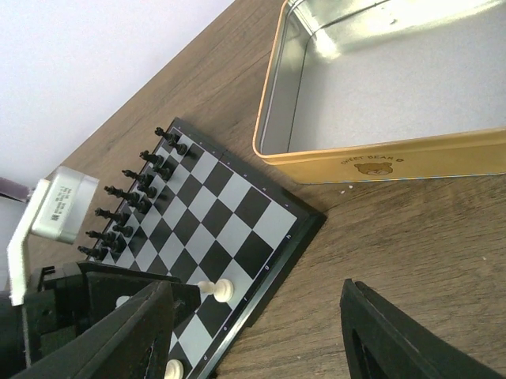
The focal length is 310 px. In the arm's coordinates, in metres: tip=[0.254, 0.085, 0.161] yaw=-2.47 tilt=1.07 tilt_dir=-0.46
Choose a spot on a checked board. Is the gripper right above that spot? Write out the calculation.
Checked board: pixel (218, 221)
Spot straight below the gripper: (395, 326)
Offset right in the picture ≈ -0.145 m
Offset up in the picture ≈ 0.101 m
Picture right, in the arm's axes = (cos(yaw), sin(yaw)) = (cos(-2.47), sin(-2.47)) = (-0.783, -0.622)
Picture up, in the arm's axes = (-sin(yaw), cos(yaw)) = (0.622, -0.783)
Move = offset right · picture right + offset up · picture up = -0.145 · (-0.783, -0.622) + 0.101 · (0.622, -0.783) = (0.176, 0.011) m
New position = tip + move = (0.254, 0.085) + (0.176, 0.011) = (0.430, 0.096) m
Distance to move = √(0.176² + 0.011²) = 0.176 m
Lined up (within 0.02 m)? 0.176 ≥ 0.02, so no
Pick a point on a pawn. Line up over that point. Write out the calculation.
Pawn: pixel (222, 290)
Spot straight below the gripper: (395, 326)
Offset right in the picture ≈ -0.136 m
Offset up in the picture ≈ 0.034 m
Picture right, in the arm's axes = (cos(yaw), sin(yaw)) = (cos(-2.47), sin(-2.47)) = (-0.783, -0.622)
Picture up, in the arm's axes = (-sin(yaw), cos(yaw)) = (0.622, -0.783)
Move = offset right · picture right + offset up · picture up = -0.136 · (-0.783, -0.622) + 0.034 · (0.622, -0.783) = (0.128, 0.058) m
New position = tip + move = (0.254, 0.085) + (0.128, 0.058) = (0.382, 0.143) m
Distance to move = √(0.128² + 0.058²) = 0.141 m
Lined up to begin with (within 0.02 m)? 0.141 ≥ 0.02, so no
